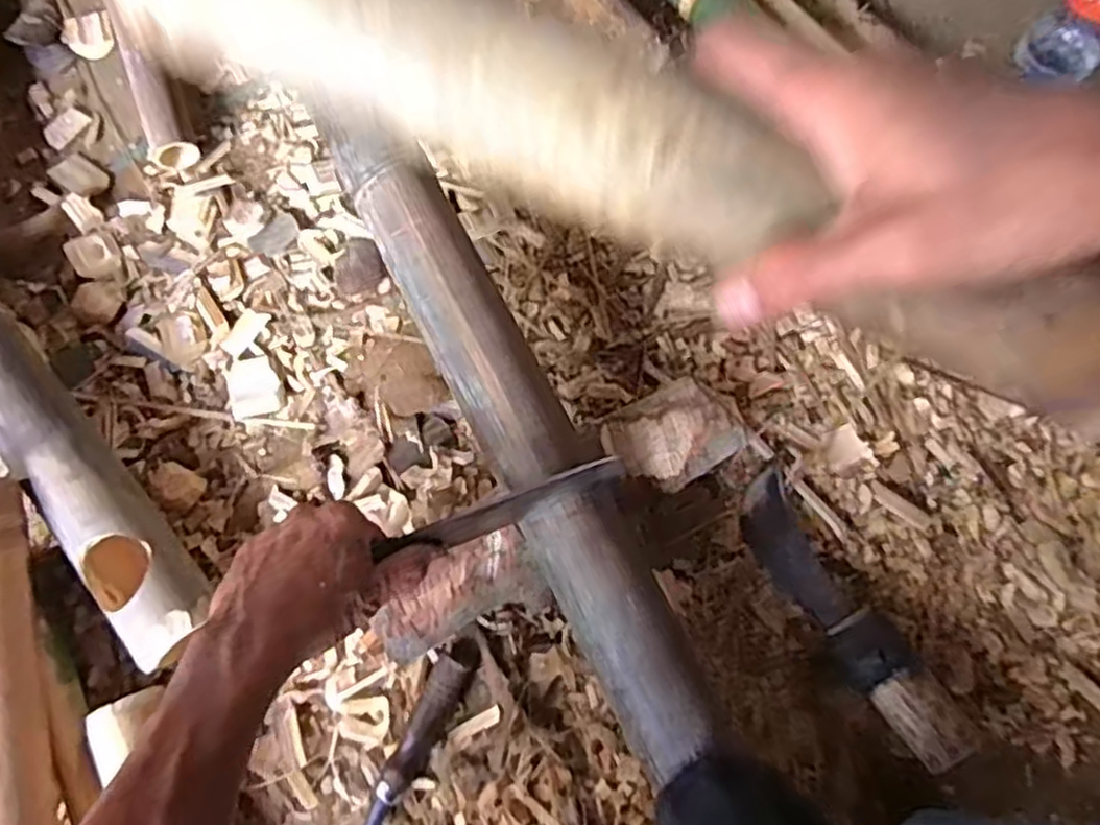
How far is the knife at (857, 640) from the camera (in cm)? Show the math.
Edges: (748, 489), (957, 766)
Real size across the line of sight ~ 26.5 cm
Size in the image = sqrt((957 - 748)**2 + (766 - 489)**2) = 347 px
Focal length ~ 780 px
Depth = focal length * real size / size in the image = 780 * 26.5 / 347 = 59.6 cm
